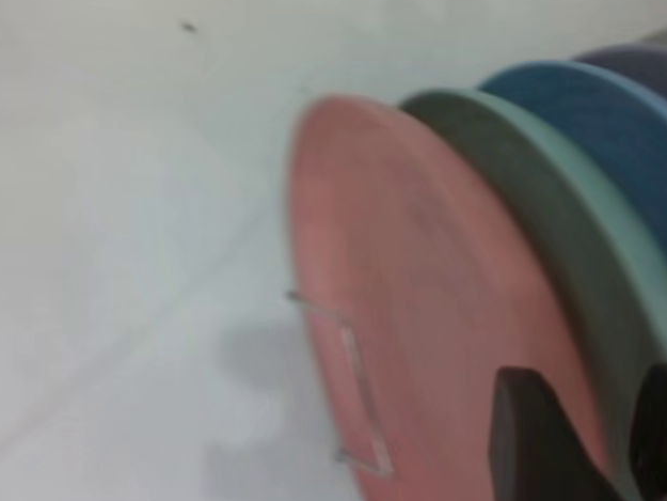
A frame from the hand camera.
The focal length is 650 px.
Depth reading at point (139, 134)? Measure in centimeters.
34.1 cm

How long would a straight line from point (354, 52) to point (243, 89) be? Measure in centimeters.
6.7 cm

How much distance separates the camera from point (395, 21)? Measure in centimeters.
37.8 cm

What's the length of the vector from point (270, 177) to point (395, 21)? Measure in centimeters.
11.9 cm

